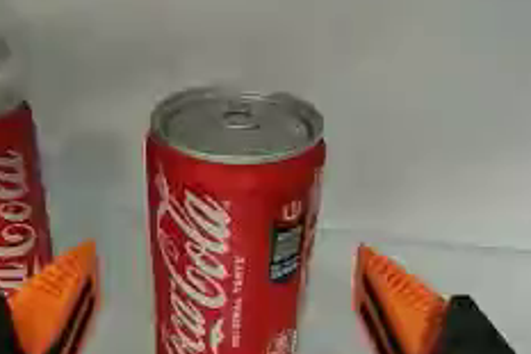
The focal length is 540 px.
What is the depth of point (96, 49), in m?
0.28
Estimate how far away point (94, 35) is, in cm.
27.8
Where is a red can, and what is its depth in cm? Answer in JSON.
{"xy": [233, 158], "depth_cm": 15.6}
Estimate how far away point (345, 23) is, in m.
0.26
